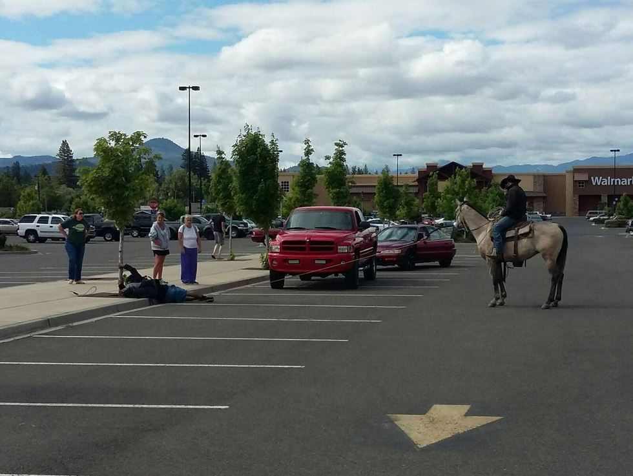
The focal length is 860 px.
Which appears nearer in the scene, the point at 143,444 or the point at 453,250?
the point at 143,444

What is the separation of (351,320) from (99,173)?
745cm

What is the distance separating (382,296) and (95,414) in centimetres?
1229

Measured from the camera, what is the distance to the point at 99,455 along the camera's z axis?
656cm

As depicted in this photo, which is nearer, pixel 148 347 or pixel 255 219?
pixel 148 347

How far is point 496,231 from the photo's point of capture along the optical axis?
16703mm

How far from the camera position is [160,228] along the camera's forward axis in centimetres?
2091

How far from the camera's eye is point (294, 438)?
702cm

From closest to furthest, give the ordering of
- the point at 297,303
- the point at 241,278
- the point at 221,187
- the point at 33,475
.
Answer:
the point at 33,475 < the point at 297,303 < the point at 241,278 < the point at 221,187

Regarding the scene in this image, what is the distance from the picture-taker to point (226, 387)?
30.3ft

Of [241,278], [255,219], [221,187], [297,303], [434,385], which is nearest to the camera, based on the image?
[434,385]

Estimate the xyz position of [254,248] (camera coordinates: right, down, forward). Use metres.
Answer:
(-3.44, 0.57, 47.69)

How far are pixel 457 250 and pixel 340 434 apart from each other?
39.2 m

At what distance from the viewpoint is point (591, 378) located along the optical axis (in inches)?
372

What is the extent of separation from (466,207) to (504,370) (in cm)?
837

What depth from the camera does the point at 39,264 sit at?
33.0 metres

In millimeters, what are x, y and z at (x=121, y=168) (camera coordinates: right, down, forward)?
(-4376, -1548, 19344)

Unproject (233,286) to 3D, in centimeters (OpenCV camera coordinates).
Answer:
(-217, 126, 2253)

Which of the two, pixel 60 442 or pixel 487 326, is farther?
pixel 487 326

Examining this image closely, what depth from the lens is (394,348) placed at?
1183 cm

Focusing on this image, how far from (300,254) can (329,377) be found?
11.4 metres

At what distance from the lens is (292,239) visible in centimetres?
2119

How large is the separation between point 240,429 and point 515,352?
5160 mm
